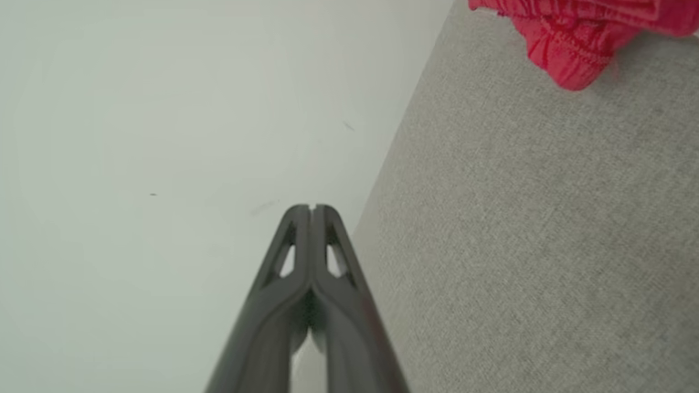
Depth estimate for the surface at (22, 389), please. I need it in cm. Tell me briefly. In this image, the depth of the surface at (22, 389) is roughly 62.2 cm.
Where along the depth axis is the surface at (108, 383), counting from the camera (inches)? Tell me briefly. From where the picture was taken, the surface at (108, 383) is about 25.2 in away.
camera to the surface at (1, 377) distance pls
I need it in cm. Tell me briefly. The distance between the lens and the surface at (1, 377) is 60.8 cm.
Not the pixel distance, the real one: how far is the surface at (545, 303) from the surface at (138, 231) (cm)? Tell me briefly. The surface at (545, 303) and the surface at (138, 231) are 50.9 cm apart.
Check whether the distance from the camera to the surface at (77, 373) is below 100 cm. Yes
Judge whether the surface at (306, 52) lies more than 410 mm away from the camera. Yes
